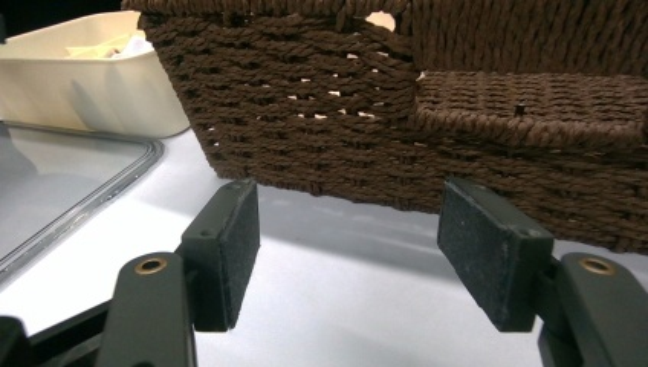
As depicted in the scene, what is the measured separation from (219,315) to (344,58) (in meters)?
0.114

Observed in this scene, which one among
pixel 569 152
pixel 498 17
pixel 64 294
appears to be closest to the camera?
pixel 498 17

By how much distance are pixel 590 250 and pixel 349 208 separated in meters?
0.119

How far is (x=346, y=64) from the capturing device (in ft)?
0.474

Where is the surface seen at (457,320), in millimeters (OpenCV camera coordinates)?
(56, 57, 137)

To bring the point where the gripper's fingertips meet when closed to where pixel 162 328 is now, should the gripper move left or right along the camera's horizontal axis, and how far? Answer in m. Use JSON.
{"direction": "left", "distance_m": 0.034}

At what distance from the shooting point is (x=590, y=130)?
0.122 meters

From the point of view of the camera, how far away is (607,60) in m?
0.104

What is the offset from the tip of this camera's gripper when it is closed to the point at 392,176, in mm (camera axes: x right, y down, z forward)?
(29, -10, 69)

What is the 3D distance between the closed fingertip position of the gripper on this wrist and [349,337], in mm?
63

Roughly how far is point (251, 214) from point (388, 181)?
0.107 meters

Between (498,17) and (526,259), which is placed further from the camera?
(498,17)

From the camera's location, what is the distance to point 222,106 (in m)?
0.199

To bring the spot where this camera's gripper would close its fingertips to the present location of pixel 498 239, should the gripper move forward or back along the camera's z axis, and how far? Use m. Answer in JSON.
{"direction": "back", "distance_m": 0.042}

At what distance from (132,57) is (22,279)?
0.544 ft

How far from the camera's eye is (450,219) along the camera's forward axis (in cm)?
9.1

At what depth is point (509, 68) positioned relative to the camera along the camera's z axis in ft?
0.384

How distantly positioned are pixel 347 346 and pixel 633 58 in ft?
0.455

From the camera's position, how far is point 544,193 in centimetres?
15.0

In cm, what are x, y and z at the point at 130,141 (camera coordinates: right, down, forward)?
(-17.8, -3.9, 30.5)

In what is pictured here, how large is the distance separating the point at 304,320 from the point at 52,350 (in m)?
0.102

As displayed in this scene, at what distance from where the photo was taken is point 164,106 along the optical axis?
0.284 meters

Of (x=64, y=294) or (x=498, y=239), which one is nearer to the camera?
(x=498, y=239)

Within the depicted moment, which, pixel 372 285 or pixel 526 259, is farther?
pixel 372 285

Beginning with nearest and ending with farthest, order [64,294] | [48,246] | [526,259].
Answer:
[526,259]
[64,294]
[48,246]

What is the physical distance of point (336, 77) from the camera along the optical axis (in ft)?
0.498

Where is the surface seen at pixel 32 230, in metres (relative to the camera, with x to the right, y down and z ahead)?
(-0.194, 0.031, 0.221)
